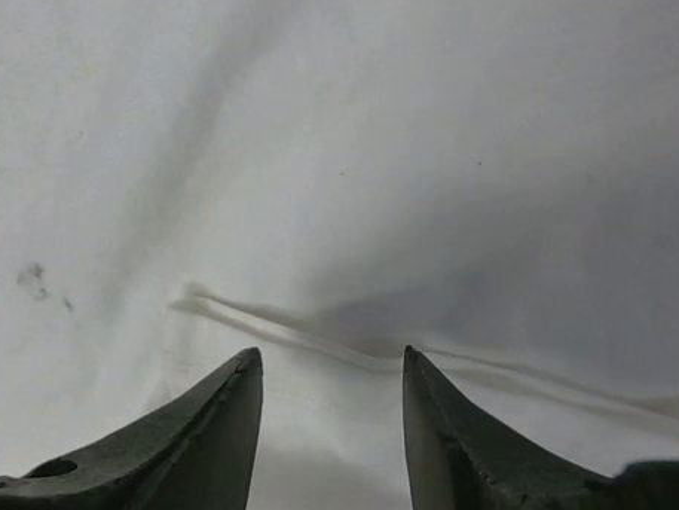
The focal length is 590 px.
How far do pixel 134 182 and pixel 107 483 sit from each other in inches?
4.68

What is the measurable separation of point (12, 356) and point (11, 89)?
92mm

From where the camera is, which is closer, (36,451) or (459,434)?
(459,434)

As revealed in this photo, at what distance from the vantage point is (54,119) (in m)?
0.169

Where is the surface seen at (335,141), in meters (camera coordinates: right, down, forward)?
(-0.001, -0.029, 0.153)

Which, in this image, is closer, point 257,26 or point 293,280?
point 257,26

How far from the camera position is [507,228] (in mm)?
150

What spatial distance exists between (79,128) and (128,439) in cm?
11.0

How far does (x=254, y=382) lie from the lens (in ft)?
0.449

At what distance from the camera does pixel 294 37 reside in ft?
0.480

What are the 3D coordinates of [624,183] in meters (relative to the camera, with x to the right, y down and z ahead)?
(0.069, -0.017, 0.140)

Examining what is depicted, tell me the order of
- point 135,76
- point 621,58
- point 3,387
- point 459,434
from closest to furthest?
point 459,434, point 621,58, point 135,76, point 3,387

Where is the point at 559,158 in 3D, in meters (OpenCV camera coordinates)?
(0.053, -0.023, 0.142)

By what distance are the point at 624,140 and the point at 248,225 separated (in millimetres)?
99

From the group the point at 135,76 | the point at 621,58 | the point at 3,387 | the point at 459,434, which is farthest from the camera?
the point at 3,387

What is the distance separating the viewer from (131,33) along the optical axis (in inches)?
6.11

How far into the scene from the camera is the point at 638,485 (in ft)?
0.106

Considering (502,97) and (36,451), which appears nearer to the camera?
(502,97)

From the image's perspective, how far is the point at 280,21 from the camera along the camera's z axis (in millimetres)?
146

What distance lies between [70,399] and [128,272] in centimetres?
6.0

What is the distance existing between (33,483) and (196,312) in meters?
0.115

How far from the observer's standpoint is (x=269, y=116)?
0.154 metres

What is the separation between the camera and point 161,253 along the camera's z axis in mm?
176
